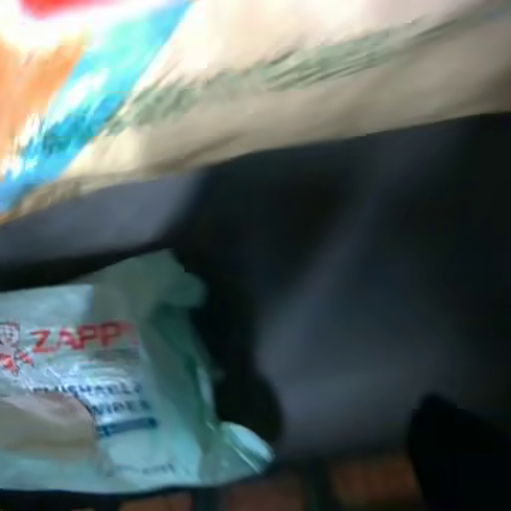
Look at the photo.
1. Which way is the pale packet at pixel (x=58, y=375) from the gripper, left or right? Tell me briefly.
That's left.
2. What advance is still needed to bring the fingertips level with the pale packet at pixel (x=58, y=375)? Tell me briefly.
Roughly 3.0 centimetres ahead of the tips.
